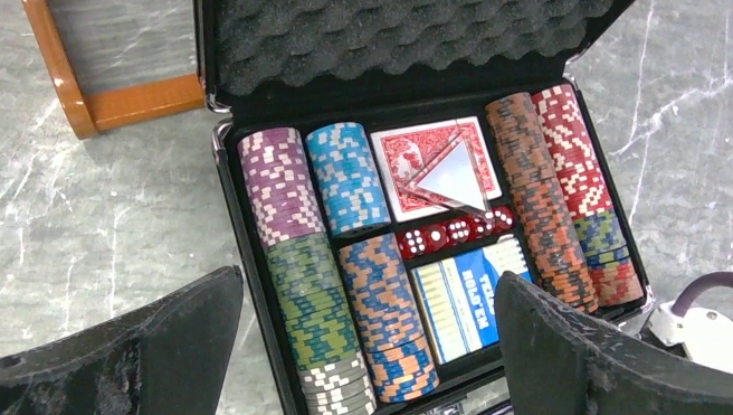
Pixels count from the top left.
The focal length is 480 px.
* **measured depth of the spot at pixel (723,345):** 26.5cm.
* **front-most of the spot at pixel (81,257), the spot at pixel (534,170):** The spot at pixel (81,257).
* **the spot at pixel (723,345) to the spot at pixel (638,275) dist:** 11.5cm.
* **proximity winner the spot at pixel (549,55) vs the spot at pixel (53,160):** The spot at pixel (53,160).
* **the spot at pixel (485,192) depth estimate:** 35.0cm.
